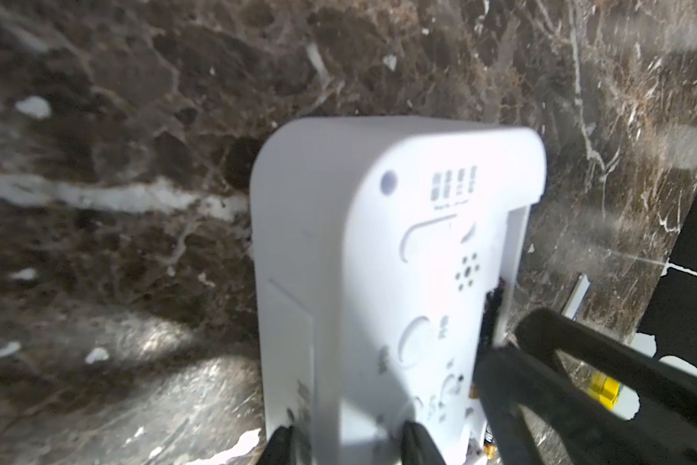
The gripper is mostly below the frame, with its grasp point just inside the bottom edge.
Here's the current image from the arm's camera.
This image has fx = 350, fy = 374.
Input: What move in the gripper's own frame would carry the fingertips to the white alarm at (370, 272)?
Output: Right: 0.5 cm, up: 5.2 cm, back: 0.4 cm
